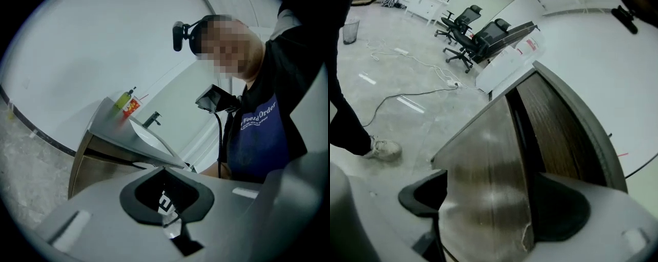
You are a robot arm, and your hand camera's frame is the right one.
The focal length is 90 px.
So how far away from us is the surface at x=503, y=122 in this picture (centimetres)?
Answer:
around 17.2cm
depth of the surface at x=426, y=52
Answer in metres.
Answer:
around 0.912m
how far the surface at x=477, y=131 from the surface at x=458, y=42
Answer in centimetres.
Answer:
around 158.8cm
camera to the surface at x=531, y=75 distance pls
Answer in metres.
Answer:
around 0.156m
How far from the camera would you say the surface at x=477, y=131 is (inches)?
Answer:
around 9.1in
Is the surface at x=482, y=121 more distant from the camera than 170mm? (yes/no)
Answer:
yes
